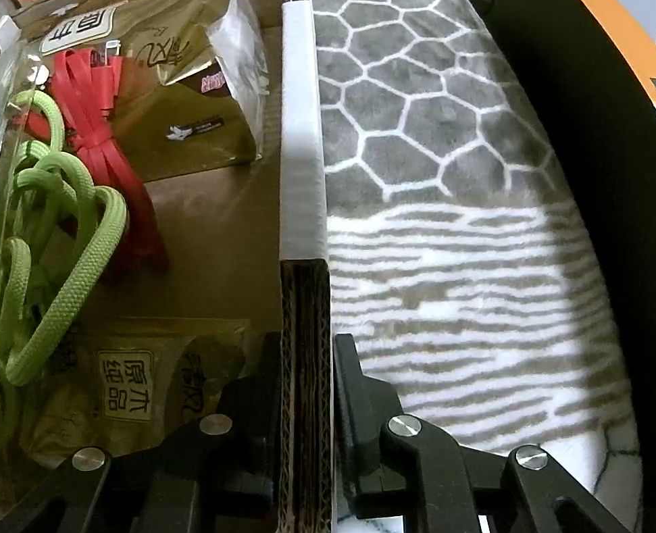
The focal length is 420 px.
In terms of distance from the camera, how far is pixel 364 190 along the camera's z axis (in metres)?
0.157

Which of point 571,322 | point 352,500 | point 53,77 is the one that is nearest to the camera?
point 352,500

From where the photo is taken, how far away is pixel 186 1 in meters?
0.123

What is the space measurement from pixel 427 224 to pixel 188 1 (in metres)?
0.122

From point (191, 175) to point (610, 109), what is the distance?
166mm

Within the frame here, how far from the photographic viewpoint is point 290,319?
0.277ft

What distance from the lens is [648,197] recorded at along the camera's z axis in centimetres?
10.8

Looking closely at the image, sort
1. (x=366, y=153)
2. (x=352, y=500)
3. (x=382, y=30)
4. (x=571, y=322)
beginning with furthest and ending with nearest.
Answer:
(x=382, y=30) > (x=366, y=153) > (x=571, y=322) > (x=352, y=500)

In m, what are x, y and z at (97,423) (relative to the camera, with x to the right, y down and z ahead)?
(-0.065, 0.046, 0.100)

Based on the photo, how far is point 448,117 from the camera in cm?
16.8

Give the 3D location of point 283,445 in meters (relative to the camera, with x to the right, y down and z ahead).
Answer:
(-0.008, 0.035, 0.076)

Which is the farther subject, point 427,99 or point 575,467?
point 427,99

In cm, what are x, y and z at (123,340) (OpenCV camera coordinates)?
(-5.7, 2.2, 10.6)

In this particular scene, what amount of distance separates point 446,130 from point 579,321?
9.5 centimetres

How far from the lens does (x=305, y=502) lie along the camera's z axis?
69 millimetres

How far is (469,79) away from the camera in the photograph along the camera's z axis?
6.93 inches

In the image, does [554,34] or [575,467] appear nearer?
[575,467]

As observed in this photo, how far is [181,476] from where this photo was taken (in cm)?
6.4

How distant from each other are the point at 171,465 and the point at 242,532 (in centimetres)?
6.6

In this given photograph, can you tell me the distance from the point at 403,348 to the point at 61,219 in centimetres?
11.0

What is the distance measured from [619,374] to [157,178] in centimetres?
19.3

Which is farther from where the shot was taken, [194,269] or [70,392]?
[194,269]

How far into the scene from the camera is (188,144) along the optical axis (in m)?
0.140
